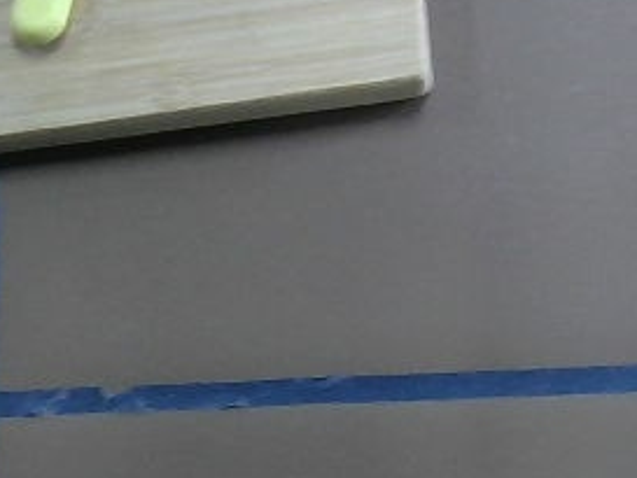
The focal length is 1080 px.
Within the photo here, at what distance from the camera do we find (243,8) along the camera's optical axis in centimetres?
41.2

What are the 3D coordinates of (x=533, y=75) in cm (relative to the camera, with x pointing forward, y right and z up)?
(40.4, 8.0, 6.0)

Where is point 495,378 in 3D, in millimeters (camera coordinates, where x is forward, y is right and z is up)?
(381, 63, -50)

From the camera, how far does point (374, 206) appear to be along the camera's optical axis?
15.84 inches

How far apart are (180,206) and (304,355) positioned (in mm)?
75

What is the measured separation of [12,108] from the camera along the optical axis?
418 millimetres

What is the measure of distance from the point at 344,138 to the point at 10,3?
140mm

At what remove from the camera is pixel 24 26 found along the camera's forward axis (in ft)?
1.36

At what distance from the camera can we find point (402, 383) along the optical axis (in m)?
0.39

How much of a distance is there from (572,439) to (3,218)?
23.1 centimetres

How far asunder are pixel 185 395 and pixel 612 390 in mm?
154

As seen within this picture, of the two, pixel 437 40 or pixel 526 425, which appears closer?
pixel 526 425

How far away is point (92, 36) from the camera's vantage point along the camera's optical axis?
1.375ft

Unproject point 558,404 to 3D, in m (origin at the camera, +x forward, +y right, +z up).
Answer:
(0.376, 0.085, -0.058)

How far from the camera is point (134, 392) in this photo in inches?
15.77

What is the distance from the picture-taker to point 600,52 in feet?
1.32

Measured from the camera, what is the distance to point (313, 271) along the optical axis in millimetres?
400

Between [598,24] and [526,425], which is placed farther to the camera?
[598,24]

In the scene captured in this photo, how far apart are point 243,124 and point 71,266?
86mm

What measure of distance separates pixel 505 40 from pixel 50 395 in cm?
21.7

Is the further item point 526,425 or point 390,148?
point 390,148
